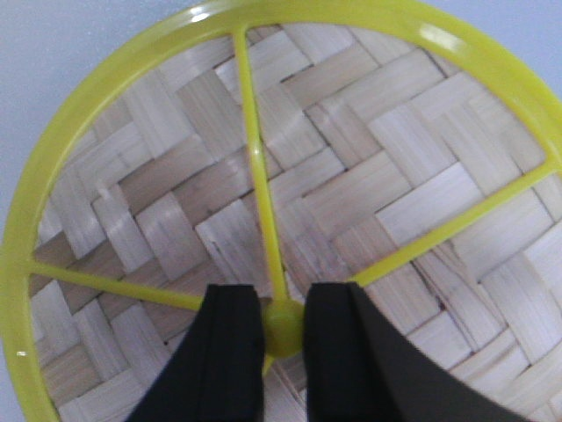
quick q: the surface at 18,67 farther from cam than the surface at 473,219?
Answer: yes
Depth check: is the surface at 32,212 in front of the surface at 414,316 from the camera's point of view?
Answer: no
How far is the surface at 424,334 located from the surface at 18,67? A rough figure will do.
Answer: 19 cm
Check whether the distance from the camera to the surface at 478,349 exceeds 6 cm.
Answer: yes
